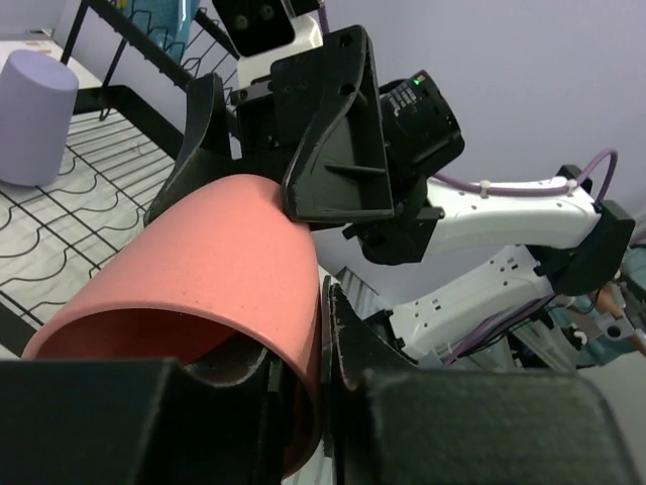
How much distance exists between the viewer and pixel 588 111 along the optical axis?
2.063 feet

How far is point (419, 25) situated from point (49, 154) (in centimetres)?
55.5

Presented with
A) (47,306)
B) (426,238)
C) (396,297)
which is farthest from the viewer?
(396,297)

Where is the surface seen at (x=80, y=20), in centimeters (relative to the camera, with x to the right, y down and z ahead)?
(-28.9, -26.0, 45.1)

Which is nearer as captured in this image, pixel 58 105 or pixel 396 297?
pixel 58 105

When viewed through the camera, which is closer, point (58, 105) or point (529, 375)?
point (529, 375)

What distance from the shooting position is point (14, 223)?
42.3 cm

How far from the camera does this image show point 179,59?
1.466ft

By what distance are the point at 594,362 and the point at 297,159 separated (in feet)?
5.363

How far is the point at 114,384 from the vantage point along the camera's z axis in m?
0.033

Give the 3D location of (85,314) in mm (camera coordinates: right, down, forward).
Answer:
(-53, 15, 85)

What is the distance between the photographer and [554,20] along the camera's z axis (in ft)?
1.913

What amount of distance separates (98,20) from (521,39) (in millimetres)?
746

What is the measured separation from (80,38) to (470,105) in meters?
0.740

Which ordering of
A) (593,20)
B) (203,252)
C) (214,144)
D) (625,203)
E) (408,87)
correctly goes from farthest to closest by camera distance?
(625,203) > (593,20) > (408,87) > (214,144) > (203,252)

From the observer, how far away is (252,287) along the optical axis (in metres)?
0.096

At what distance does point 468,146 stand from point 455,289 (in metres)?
0.310

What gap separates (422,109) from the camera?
10.86 inches

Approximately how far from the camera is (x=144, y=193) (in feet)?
1.930

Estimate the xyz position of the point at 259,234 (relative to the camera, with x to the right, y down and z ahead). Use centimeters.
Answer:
(-2.1, -0.3, 11.9)

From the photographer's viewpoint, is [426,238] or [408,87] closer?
[408,87]

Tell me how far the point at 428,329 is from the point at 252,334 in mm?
445

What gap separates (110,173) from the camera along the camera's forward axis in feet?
1.871
